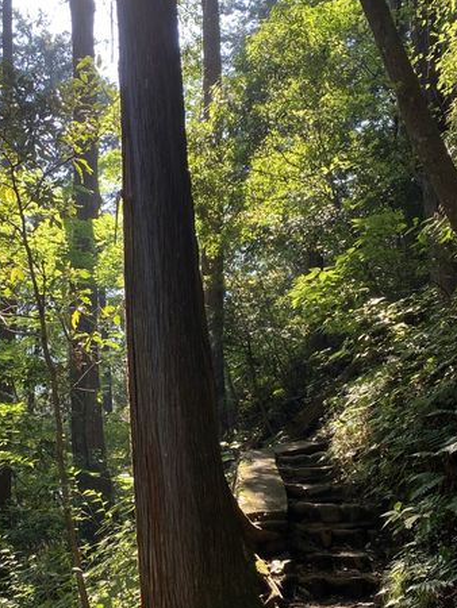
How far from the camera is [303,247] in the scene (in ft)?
36.8

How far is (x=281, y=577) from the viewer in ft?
17.1

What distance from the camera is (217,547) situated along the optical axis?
346 centimetres

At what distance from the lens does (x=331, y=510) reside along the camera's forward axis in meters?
6.24

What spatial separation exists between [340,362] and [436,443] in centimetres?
632

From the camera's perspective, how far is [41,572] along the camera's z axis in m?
6.44

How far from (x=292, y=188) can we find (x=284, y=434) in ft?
12.6

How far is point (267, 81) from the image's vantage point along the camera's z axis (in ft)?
36.1

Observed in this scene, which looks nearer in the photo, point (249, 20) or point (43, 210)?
point (43, 210)

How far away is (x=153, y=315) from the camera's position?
374 centimetres

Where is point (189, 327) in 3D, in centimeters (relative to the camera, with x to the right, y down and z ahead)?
(-22, 14, 375)

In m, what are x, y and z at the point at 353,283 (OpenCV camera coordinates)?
(1.66, -0.25, 9.20)

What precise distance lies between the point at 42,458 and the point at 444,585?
22.9 feet

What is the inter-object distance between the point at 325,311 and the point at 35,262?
4.78m

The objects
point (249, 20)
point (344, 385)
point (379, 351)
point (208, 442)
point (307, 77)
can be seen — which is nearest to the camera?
point (208, 442)

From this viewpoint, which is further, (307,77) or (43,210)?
(307,77)

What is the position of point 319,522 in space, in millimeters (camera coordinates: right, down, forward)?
(862, 2084, 6219)

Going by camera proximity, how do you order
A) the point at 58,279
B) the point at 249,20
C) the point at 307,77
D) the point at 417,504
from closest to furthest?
the point at 417,504 < the point at 58,279 < the point at 307,77 < the point at 249,20

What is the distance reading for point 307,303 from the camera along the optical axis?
9277mm

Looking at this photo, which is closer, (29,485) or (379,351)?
(379,351)

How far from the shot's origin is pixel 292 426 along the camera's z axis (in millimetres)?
10673

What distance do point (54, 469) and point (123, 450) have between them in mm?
2541

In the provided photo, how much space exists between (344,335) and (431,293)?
11.1ft
